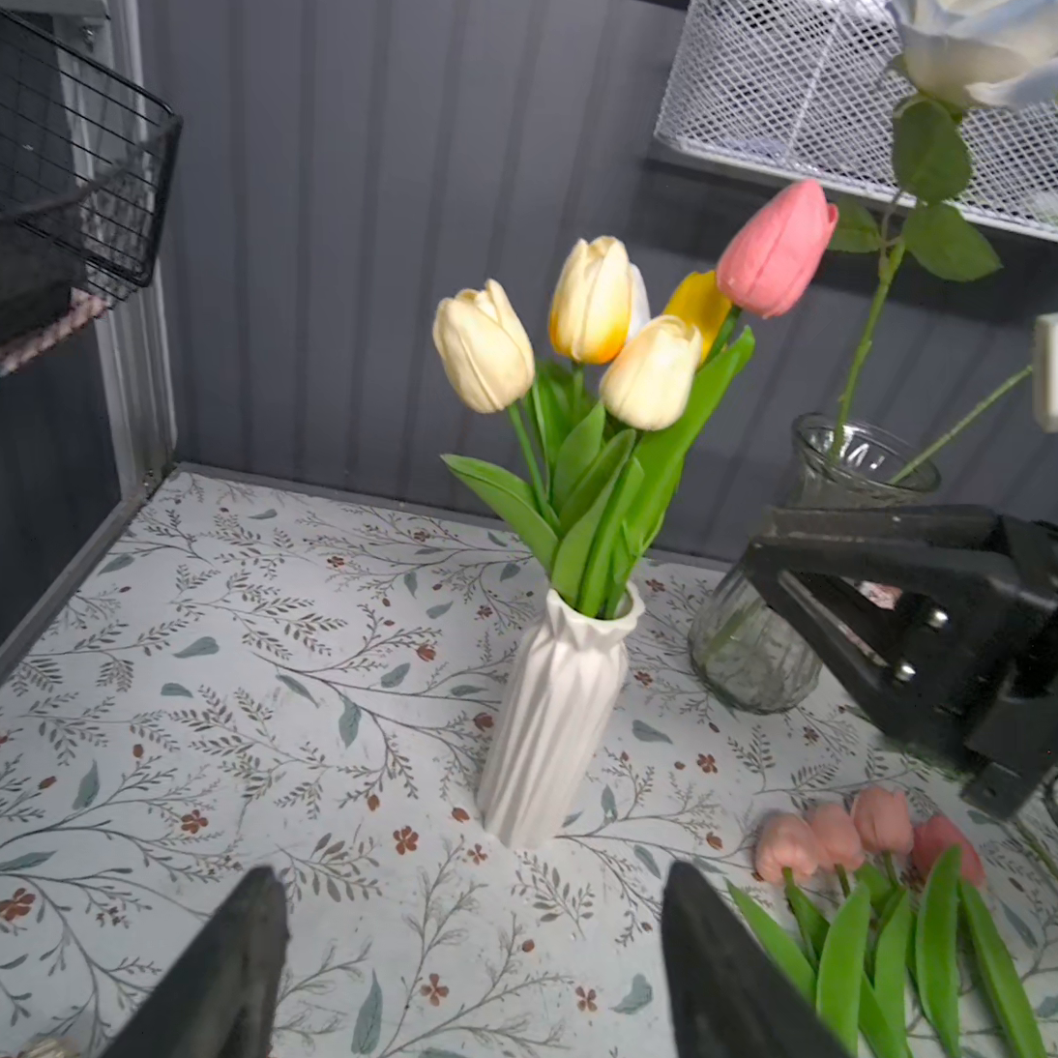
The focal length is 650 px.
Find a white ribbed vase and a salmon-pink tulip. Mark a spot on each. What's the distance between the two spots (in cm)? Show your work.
White ribbed vase: pixel (573, 650), depth ≈ 32.7 cm
Salmon-pink tulip: pixel (773, 254), depth ≈ 23.7 cm
Gap in the image plane ≈ 16.2 cm
Depth gap = 32.7 − 23.7 = 9.0 cm
Straight-line distance = √(gap in the image plane² + depth gap²) = √(16.2² + 9.0²) = 18.5 cm
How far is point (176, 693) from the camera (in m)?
0.456
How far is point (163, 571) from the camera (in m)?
0.544
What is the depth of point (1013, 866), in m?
0.466
